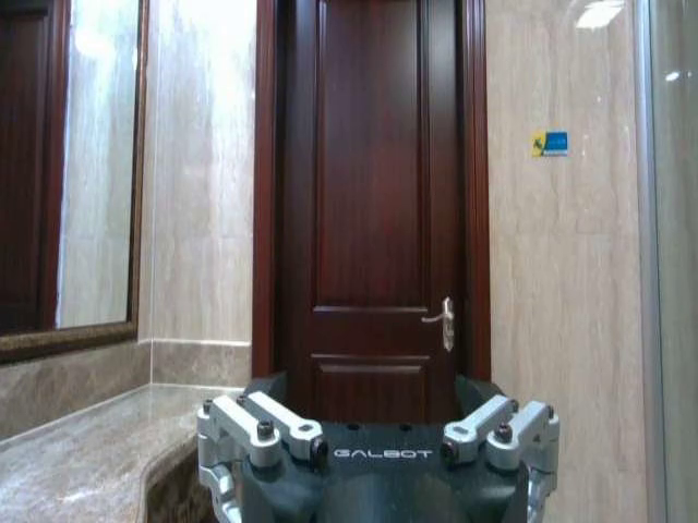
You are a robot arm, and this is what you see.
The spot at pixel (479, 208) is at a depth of 47.0 in.
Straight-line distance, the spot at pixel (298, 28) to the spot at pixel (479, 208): 34.5 in.
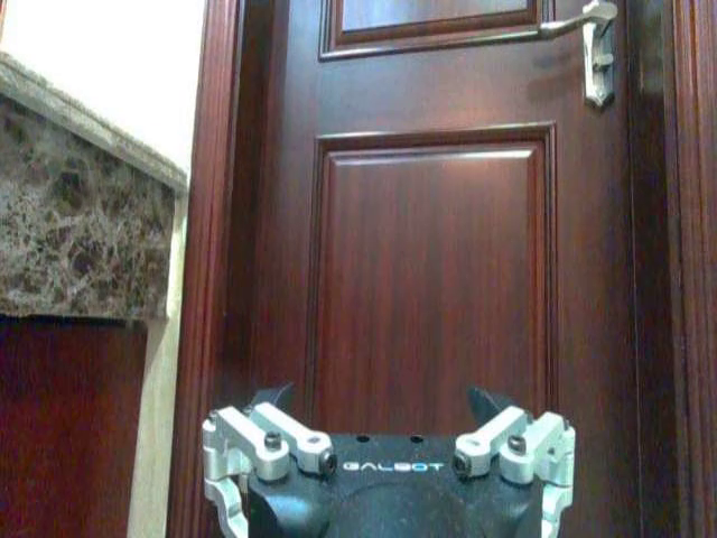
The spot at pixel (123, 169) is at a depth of 20.9 in.
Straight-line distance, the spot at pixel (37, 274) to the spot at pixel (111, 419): 9.0 in.
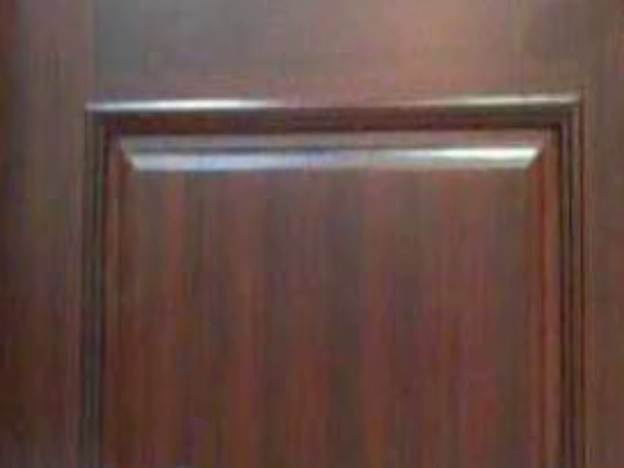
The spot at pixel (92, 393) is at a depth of 26.0 in.
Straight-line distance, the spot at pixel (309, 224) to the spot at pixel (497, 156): 6.7 in.
